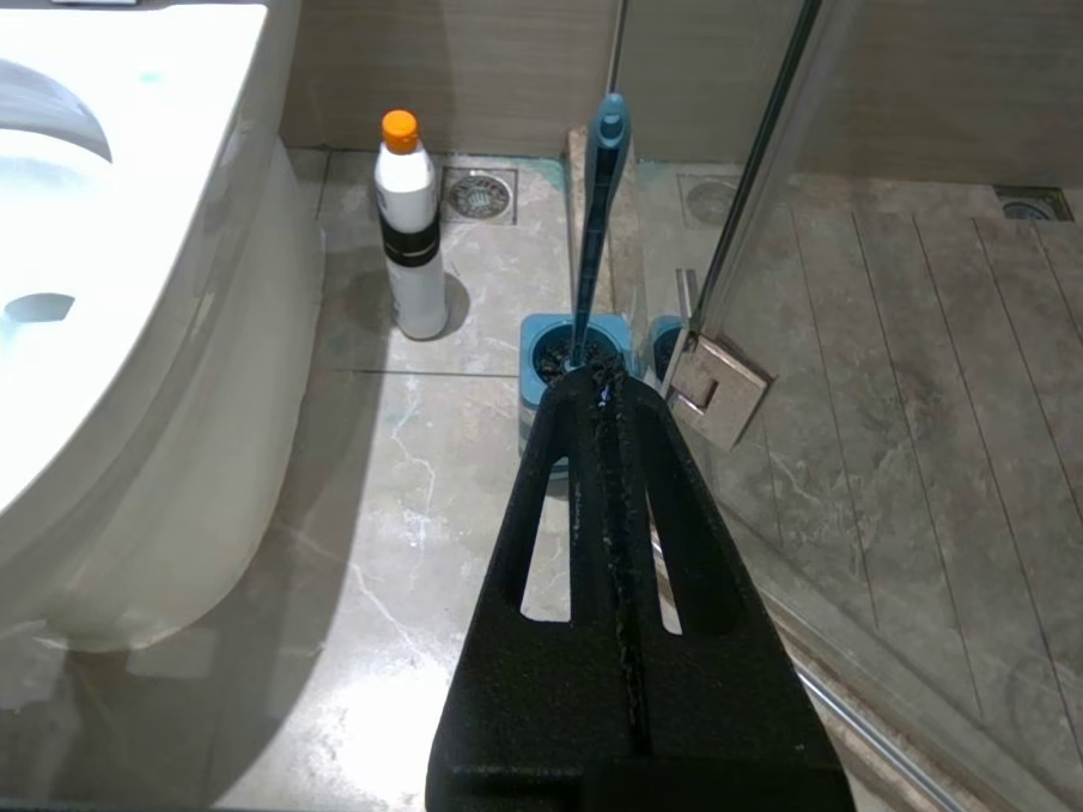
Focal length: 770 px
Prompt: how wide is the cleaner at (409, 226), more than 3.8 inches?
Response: No.

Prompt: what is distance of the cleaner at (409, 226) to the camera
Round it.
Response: 73 centimetres.

